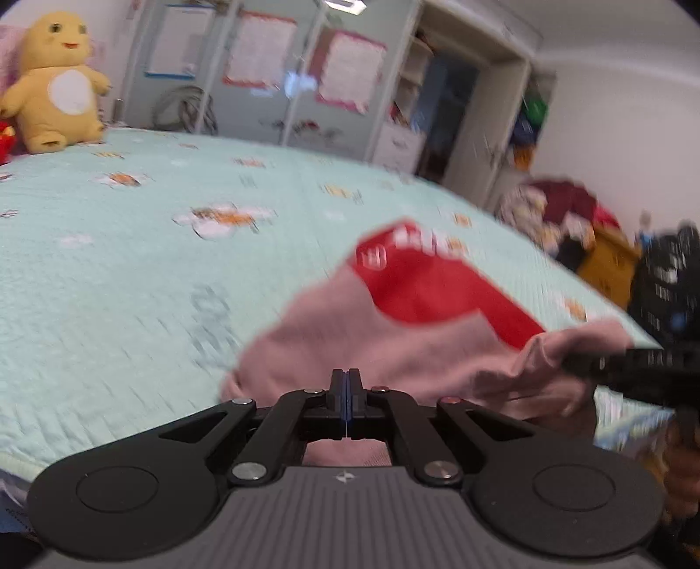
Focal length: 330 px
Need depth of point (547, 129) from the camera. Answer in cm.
213.0 centimeters.

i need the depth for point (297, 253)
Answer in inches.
17.9 inches.

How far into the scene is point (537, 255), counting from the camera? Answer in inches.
39.0 inches.

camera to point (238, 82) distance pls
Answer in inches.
76.6 inches.

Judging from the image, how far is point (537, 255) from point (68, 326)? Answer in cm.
121.5 centimeters.

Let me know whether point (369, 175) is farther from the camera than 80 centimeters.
Yes.

